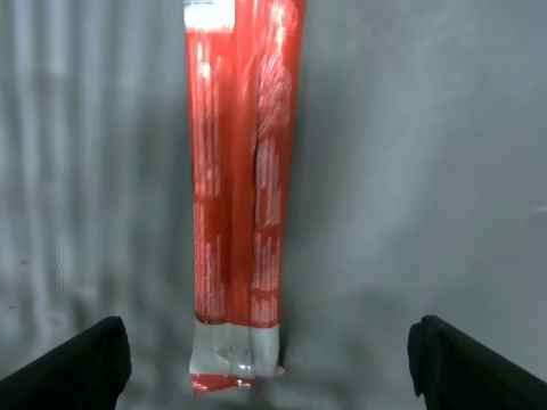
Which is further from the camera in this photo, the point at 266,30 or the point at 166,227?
the point at 166,227

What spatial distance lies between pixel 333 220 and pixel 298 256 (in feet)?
0.053

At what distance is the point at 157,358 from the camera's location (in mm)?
134

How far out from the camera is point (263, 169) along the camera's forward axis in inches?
3.92

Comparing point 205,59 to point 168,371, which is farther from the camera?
point 168,371

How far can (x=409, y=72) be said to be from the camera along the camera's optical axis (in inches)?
3.86

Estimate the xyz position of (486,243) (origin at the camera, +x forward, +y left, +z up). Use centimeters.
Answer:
(11.2, -6.5, -1.2)

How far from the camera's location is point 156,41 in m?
0.099

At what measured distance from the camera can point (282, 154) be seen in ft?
0.326

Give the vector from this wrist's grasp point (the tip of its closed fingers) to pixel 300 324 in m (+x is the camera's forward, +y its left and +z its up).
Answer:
(0.029, -0.010, -0.006)

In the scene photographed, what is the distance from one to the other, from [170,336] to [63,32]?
101 mm

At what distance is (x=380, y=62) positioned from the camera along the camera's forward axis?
97mm

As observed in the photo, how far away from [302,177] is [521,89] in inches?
2.47

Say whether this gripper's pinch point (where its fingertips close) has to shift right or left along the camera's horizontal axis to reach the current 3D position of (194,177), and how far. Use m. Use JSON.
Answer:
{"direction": "left", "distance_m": 0.021}

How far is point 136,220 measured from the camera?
0.386ft

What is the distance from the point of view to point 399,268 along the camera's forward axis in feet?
0.382

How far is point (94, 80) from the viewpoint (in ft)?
0.341

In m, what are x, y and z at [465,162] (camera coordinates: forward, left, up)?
(0.105, -0.055, 0.012)

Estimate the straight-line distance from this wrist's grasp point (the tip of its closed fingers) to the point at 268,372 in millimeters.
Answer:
29

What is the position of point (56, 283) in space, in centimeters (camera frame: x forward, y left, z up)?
(12.8, 7.5, -2.7)

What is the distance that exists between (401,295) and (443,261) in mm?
17

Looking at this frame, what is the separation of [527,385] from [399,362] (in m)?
0.071

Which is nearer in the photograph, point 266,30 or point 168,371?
point 266,30

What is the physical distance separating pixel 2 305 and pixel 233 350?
0.084m

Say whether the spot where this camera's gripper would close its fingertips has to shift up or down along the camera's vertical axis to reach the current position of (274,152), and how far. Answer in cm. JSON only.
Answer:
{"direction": "up", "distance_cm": 4.8}
